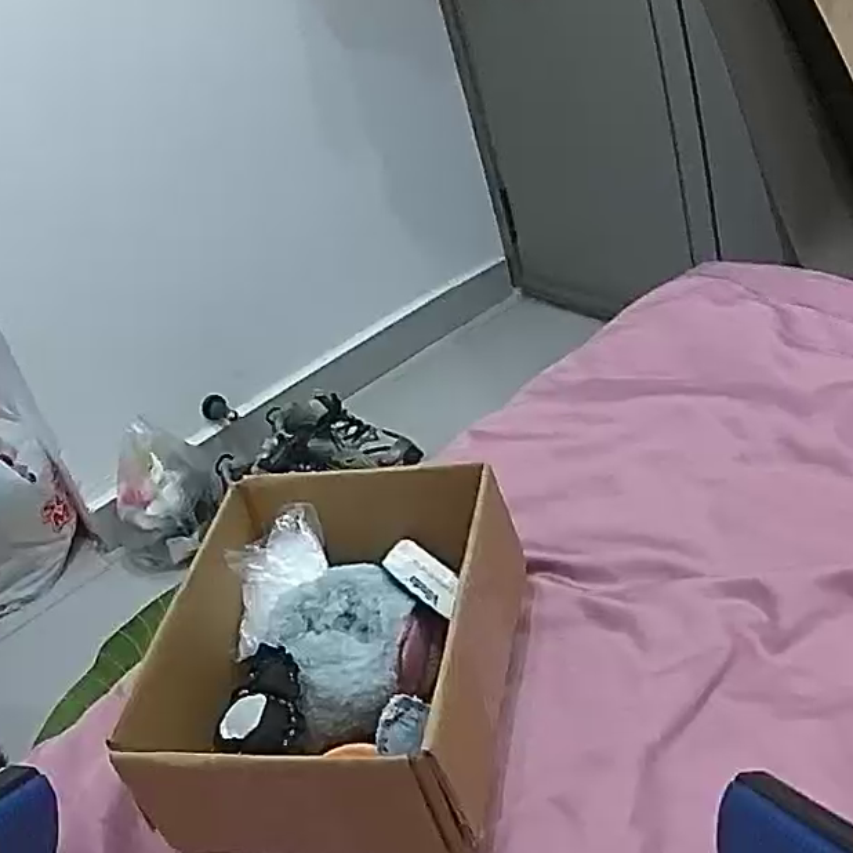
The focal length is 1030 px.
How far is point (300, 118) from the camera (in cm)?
161.4
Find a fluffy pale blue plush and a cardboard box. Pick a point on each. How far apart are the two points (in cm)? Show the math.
Fluffy pale blue plush: at (342, 624), depth ≈ 54.3 cm
Cardboard box: at (389, 817), depth ≈ 43.9 cm
Gap across the image ≈ 8.0 cm
Depth gap = 54.3 - 43.9 = 10.4 cm
Straight-line distance = √(gap across the image² + depth gap²) = √(8.0² + 10.4²) = 13.1 cm
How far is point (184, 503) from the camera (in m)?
1.52
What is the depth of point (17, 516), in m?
1.53
